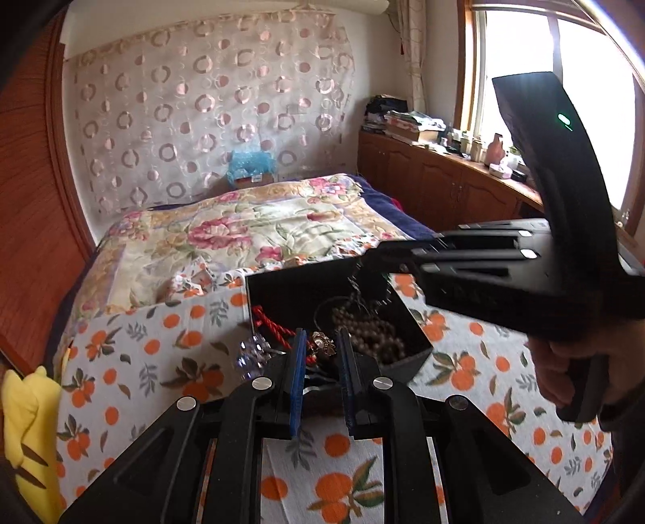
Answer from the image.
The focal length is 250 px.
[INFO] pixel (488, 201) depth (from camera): 108.6 cm.
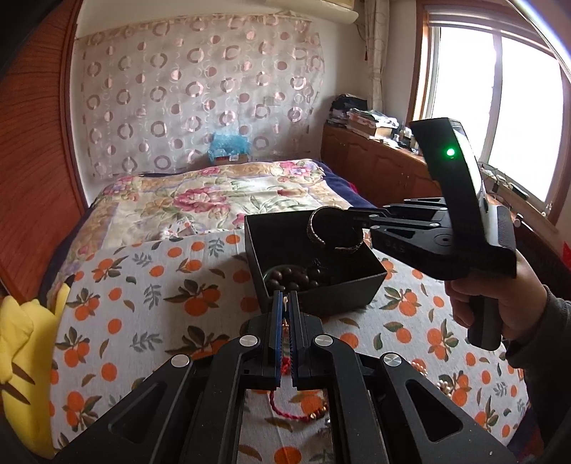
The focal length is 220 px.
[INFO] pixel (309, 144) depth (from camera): 209.2 cm.
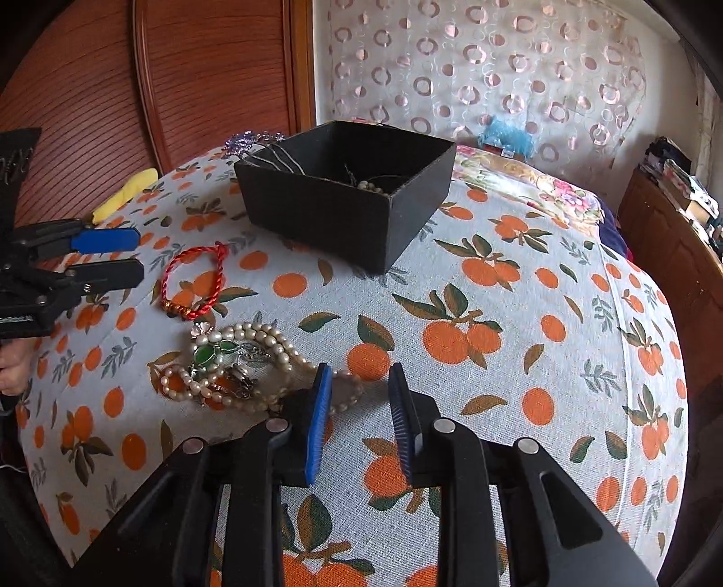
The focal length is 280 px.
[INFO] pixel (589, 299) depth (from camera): 16.1 cm.
